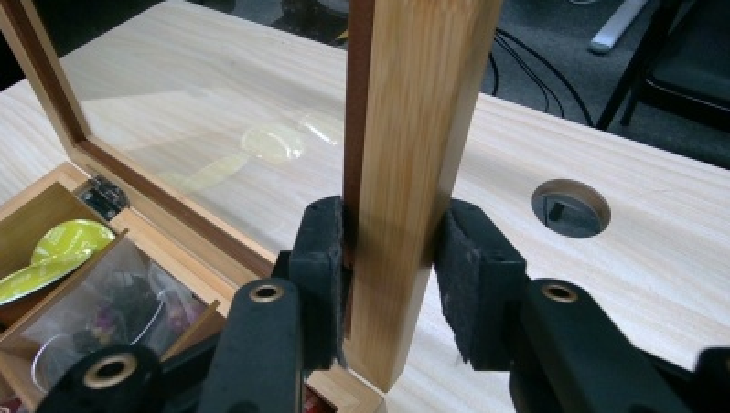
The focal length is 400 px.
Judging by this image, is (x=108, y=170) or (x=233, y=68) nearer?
(x=108, y=170)

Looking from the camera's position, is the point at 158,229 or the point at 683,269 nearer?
the point at 158,229

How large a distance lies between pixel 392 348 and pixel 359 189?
0.052 metres

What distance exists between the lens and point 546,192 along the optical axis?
0.951 ft

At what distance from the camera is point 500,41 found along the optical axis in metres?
1.474

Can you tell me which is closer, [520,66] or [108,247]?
[108,247]

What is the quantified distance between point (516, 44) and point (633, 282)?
56.20 inches

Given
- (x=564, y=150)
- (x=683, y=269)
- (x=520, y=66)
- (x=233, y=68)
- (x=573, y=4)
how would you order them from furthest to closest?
(x=573, y=4)
(x=520, y=66)
(x=233, y=68)
(x=564, y=150)
(x=683, y=269)

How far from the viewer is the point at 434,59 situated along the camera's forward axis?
6.4 centimetres

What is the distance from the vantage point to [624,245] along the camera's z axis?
0.254 m

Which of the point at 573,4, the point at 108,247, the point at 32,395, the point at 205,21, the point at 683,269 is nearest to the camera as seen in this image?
the point at 32,395

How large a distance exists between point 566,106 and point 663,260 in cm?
114.2

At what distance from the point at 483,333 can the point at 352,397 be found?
0.277 ft

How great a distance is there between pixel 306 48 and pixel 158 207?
0.290 m

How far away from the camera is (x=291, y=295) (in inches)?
2.64

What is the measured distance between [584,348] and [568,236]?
23.0cm

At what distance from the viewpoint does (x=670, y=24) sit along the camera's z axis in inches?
27.20

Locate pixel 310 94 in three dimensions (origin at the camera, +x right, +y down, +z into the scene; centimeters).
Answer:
(-5.2, -10.6, 37.2)

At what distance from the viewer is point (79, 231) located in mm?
226

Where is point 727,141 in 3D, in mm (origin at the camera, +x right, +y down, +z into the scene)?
(958, -172, 1067)

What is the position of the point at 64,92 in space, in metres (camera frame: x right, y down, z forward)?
(-0.154, -0.059, 0.198)

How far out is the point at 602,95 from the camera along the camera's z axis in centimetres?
125.4

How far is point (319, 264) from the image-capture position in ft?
0.232
